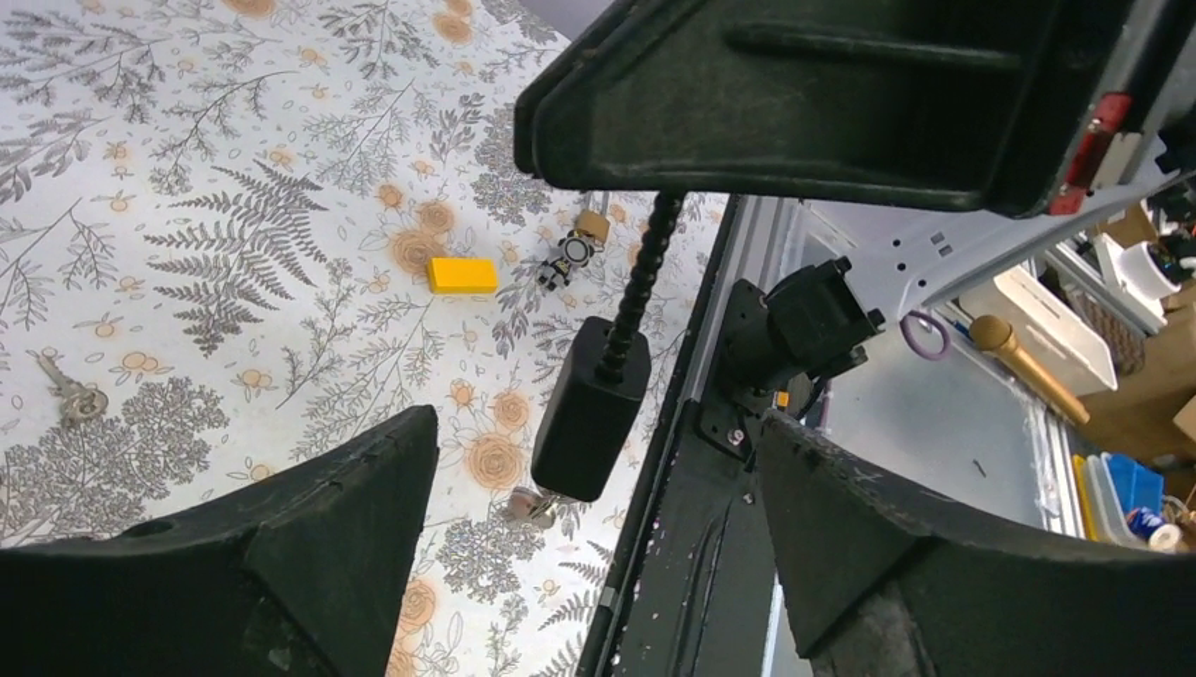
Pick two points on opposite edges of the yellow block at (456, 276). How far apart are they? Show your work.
Real size ~ 5.2 cm
Opposite edges: (429, 276), (497, 276)
Size in the image = 497 - 429 = 68 px
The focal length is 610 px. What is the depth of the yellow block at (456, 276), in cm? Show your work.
Distance from the camera = focal length * real size / size in the image = 610 * 5.2 / 68 = 46.6 cm
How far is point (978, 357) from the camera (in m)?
0.830
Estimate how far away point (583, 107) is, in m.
0.090
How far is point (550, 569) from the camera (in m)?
0.412
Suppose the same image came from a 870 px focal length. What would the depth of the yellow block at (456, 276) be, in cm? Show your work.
Distance from the camera = focal length * real size / size in the image = 870 * 5.2 / 68 = 66.5 cm
